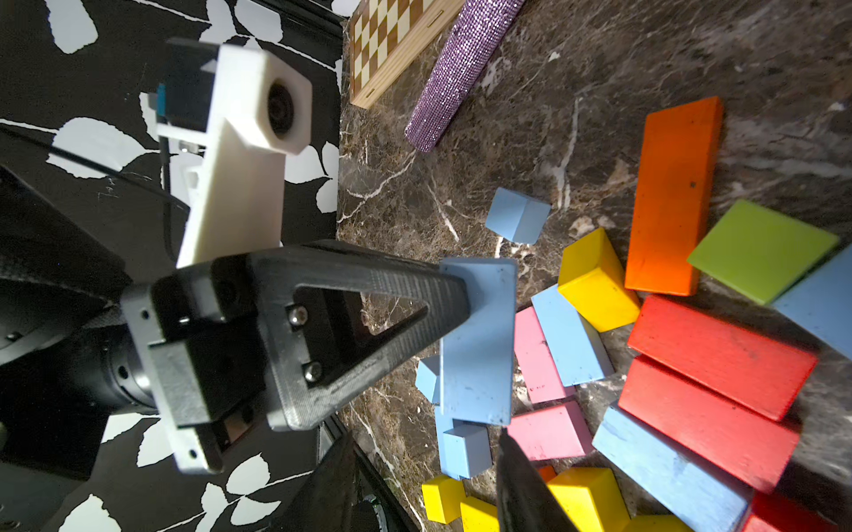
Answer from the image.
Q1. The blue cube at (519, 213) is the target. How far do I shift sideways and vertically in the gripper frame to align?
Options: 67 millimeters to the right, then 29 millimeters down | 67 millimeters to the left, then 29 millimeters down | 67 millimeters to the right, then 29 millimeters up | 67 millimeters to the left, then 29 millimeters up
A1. 67 millimeters to the right, then 29 millimeters up

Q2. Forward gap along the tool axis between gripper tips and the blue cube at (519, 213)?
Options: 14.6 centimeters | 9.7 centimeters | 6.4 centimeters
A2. 14.6 centimeters

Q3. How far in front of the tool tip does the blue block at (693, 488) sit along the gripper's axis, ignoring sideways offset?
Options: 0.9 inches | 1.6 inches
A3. 0.9 inches

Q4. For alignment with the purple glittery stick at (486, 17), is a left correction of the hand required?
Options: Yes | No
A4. No

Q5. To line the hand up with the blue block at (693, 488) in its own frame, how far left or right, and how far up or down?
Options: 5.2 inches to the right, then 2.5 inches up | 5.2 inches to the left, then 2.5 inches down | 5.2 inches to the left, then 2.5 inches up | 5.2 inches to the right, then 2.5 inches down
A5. 5.2 inches to the right, then 2.5 inches down

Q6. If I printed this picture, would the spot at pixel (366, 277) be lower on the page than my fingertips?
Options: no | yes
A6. no

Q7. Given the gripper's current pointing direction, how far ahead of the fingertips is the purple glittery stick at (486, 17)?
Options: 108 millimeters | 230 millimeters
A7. 230 millimeters

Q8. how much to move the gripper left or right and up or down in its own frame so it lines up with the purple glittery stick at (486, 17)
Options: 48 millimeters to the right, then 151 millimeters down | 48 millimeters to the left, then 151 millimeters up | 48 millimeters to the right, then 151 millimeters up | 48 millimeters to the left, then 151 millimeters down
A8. 48 millimeters to the right, then 151 millimeters up

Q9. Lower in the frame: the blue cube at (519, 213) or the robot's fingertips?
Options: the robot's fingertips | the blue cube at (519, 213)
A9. the robot's fingertips

